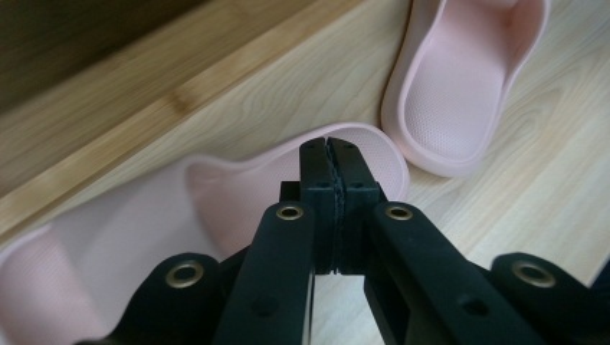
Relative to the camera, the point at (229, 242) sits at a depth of 21.2 cm.
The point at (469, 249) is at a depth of 23.7 cm.
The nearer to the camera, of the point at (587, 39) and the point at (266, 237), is the point at (266, 237).
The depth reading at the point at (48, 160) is 20.7 cm.
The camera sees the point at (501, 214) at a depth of 24.9 cm.
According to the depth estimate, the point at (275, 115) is 24.6 cm from the camera.
